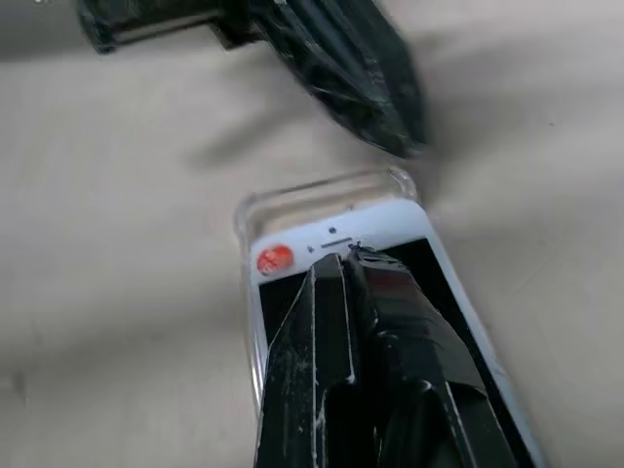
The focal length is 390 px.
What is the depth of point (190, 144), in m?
0.137
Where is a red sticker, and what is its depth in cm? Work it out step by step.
Pixel: (276, 258)
Edge pixels: (256, 266), (292, 252)
Size in the image = √((292 − 256)² + (266 − 252)²) = 39 px
Physical size ≈ 1.1 cm
Distance from the camera = focal length × physical size / size in the image = 390 × 1.1 / 39 = 11.0 cm
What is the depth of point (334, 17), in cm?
9.9
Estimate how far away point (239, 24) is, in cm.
13.2
